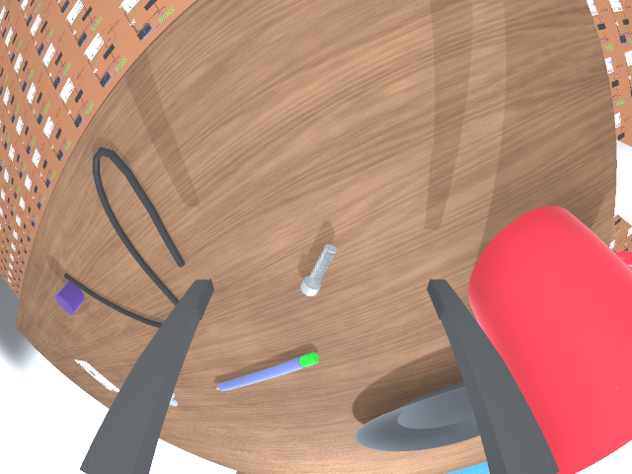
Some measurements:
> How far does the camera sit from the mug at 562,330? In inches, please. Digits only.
2.5
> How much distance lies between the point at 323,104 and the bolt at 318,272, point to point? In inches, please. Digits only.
3.0
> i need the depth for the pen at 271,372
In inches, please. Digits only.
7.3
